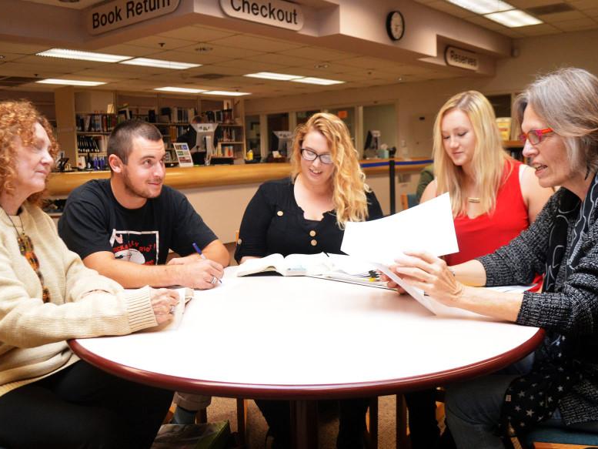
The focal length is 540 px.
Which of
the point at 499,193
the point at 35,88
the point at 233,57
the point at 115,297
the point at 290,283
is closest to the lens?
the point at 115,297

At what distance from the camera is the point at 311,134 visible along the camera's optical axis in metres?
2.45

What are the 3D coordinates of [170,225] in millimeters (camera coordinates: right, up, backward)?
(-532, -3, -2246)

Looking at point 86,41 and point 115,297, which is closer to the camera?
point 115,297

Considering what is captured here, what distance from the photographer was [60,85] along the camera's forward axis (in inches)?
439

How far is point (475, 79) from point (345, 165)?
383 inches

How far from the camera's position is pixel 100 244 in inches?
76.5

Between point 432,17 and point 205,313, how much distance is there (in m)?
7.83

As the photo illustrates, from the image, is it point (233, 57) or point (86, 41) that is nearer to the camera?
point (86, 41)

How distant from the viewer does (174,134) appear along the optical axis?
1218 cm

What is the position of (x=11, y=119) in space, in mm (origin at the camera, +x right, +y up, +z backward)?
(-759, 276, -1423)

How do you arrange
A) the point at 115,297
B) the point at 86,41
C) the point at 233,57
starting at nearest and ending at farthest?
the point at 115,297, the point at 86,41, the point at 233,57

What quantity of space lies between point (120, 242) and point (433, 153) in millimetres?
1405

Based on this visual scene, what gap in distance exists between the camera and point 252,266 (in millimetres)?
1880

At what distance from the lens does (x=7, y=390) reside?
1.26 meters

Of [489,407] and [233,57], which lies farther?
[233,57]

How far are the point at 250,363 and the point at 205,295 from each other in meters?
0.62

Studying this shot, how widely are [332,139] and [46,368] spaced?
151 centimetres

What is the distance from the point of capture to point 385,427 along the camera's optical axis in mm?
2447

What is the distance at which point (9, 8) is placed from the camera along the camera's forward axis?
6.06 m

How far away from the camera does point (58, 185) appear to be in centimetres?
331

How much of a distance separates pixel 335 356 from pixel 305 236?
50.9 inches

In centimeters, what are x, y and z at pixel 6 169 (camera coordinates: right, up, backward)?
(-74, 14, -137)
